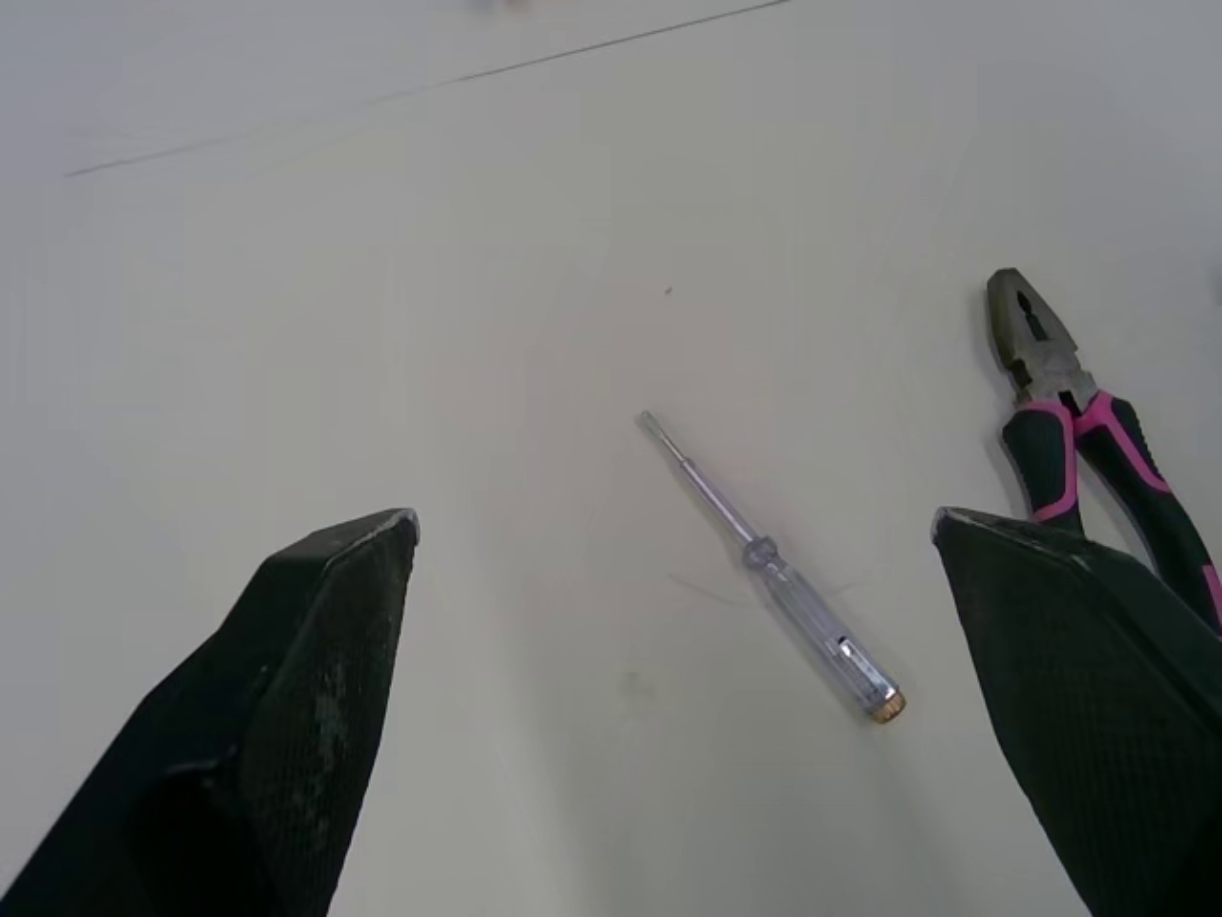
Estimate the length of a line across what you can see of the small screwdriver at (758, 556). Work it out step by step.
Physical size ≈ 13.6 cm
Endpoints: (638, 415), (895, 716)
Size in the image = √((895 - 638)² + (716 - 415)²) = 396 px
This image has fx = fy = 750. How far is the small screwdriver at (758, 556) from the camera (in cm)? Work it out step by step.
Depth = focal length · physical size / size in the image = 750 · 13.6 / 396 = 25.8 cm
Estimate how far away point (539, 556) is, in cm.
26.8
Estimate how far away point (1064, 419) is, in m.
0.263
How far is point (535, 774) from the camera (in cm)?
24.0
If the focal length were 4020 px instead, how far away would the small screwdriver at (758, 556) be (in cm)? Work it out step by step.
Depth = focal length · physical size / size in the image = 4020 · 13.6 / 396 = 138.1 cm
